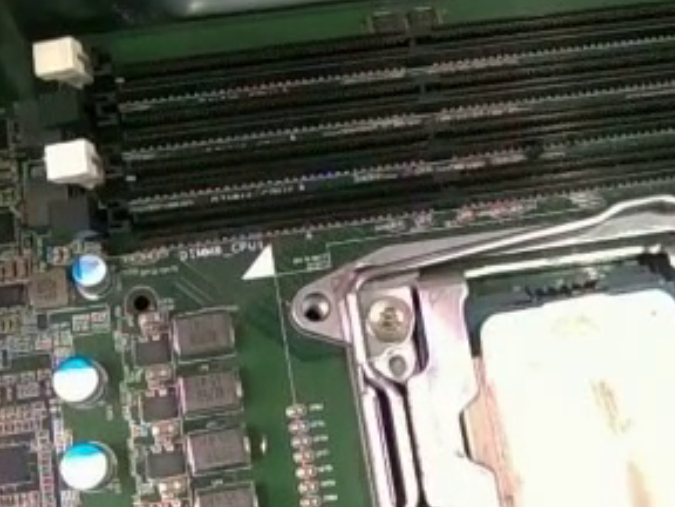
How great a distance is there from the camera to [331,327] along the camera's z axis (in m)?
0.174

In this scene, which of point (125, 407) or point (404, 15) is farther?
point (404, 15)

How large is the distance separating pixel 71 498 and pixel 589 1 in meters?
0.143

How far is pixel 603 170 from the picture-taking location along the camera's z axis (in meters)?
0.187

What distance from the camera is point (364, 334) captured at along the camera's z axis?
17.1 cm

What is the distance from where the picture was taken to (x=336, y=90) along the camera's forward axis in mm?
184

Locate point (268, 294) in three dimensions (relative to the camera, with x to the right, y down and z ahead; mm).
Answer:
(-13, 8, 176)

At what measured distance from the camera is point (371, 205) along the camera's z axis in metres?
0.181

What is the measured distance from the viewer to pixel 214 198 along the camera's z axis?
0.178 m

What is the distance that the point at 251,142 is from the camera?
0.182 meters

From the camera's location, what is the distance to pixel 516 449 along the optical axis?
0.547ft

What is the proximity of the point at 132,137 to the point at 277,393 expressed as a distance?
5.6cm

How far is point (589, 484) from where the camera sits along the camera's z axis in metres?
0.166

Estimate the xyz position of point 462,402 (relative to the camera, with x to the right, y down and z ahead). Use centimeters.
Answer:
(2.2, 2.7, 16.8)

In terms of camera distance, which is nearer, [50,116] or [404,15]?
[50,116]

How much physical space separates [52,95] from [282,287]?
0.055 metres

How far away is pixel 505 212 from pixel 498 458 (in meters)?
0.048

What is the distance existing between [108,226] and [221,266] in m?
0.024

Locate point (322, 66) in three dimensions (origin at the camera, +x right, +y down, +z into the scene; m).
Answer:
(-0.003, -0.037, 0.184)

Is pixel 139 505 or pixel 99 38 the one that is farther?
pixel 99 38

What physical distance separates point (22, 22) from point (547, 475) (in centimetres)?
13.1
